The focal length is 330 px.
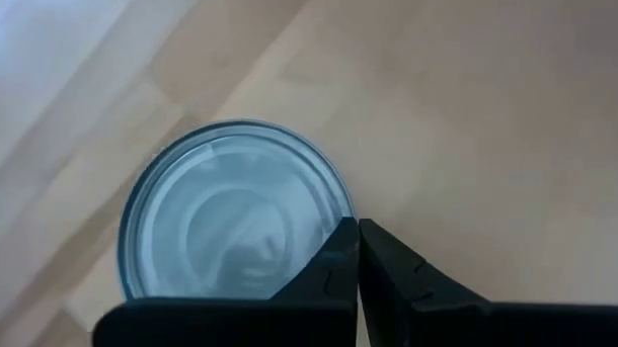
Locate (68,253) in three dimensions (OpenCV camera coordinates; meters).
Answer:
(-0.101, 0.034, 0.139)

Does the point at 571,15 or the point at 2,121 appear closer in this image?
the point at 571,15

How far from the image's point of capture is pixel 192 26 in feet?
0.476

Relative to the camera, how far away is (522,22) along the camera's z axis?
12.4 cm

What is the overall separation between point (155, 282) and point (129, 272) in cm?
1.1

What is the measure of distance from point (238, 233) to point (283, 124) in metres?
0.046

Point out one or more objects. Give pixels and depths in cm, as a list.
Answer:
- grey-blue tin [233,214]: 12.3 cm

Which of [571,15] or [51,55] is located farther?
[51,55]

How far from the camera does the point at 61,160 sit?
14.5 cm

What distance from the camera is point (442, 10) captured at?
130 millimetres

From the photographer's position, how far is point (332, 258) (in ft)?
0.247

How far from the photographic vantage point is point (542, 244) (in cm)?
11.3

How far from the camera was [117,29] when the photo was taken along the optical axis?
0.494ft

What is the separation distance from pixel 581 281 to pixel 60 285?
200 millimetres

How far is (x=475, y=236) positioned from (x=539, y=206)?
25 millimetres

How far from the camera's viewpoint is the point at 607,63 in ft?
0.386

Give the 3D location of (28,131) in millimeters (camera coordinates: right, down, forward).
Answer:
(-126, -19, 150)
